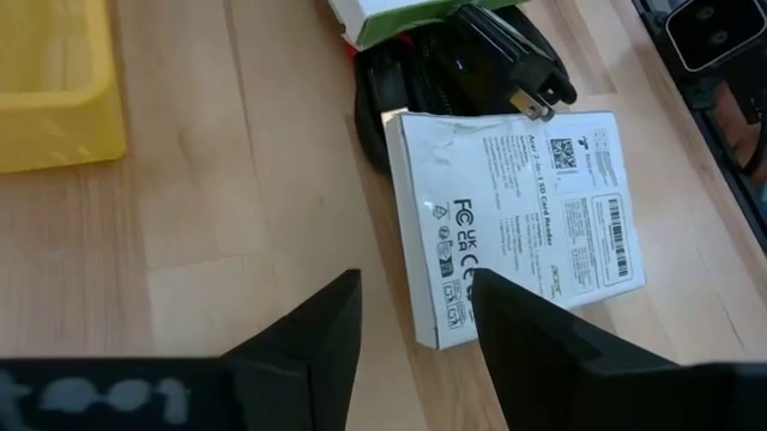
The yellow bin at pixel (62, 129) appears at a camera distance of 11 cm.
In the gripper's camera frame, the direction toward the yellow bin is up.
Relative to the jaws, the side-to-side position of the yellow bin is 10 cm to the left.
